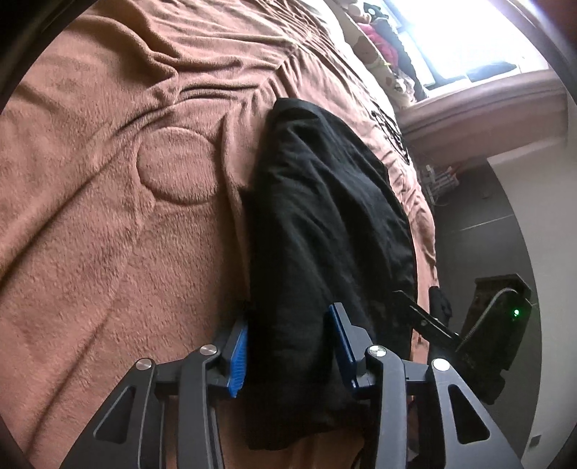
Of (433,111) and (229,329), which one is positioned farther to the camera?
(433,111)

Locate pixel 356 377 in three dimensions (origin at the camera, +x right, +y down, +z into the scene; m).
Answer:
(0.024, 0.046, 0.068)

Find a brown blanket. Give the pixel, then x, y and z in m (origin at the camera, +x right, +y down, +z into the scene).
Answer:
[108,217], at (-0.077, -0.014, 0.070)

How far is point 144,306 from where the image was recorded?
0.244 feet

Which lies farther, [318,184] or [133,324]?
[318,184]

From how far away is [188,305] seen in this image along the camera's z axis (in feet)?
0.295

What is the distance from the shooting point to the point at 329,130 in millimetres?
174

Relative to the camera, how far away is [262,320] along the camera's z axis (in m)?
0.099

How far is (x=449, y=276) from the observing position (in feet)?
4.312

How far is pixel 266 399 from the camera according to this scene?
8.7 cm

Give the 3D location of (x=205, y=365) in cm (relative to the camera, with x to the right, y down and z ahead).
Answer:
(-2.9, 4.0, 6.6)

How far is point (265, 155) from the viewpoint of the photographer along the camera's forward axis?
14.4cm

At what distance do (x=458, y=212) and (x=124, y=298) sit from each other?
201.5cm

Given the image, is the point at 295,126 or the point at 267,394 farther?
the point at 295,126

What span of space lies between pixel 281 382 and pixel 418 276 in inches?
18.42

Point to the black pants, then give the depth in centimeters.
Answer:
(325,224), 12.8 centimeters

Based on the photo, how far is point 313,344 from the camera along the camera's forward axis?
0.097m

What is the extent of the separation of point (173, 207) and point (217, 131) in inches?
2.60
